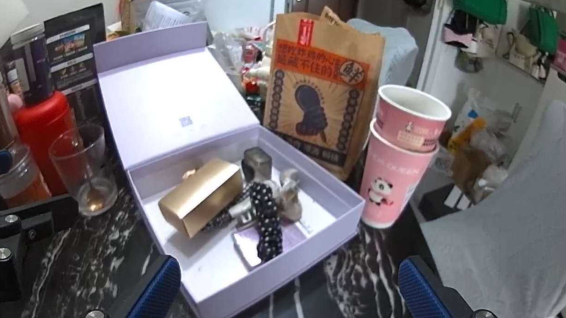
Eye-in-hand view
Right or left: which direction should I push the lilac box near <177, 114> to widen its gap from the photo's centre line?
left
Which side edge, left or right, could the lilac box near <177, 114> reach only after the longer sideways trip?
right
